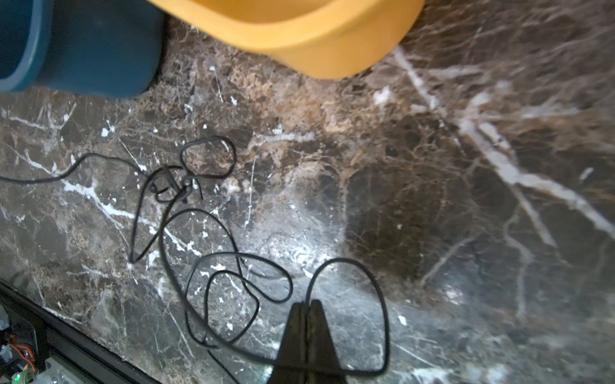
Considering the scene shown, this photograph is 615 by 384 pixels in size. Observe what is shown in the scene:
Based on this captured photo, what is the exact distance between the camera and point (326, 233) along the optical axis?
12.8 cm

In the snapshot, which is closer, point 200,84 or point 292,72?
point 292,72

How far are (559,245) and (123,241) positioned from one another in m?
0.301

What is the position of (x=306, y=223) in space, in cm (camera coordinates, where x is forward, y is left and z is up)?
(13.2, 0.1, -1.9)

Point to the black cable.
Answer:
[233,254]

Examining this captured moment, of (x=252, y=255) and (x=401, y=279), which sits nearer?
(x=401, y=279)

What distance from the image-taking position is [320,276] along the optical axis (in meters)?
0.132

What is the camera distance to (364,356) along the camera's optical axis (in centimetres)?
12.8

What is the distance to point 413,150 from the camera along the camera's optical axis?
0.350 feet

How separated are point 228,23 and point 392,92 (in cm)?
8.0

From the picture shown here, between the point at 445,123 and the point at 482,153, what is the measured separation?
0.020 meters

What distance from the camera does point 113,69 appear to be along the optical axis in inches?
5.22

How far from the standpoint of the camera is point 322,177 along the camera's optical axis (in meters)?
0.125

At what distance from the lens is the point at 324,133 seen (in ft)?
0.399

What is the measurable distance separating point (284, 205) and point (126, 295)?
7.83 inches

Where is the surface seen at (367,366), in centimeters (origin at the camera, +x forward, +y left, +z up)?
(12.8, -3.6, -9.8)

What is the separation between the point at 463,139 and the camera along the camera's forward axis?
0.324 feet

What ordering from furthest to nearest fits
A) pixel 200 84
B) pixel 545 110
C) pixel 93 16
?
pixel 200 84 > pixel 93 16 > pixel 545 110
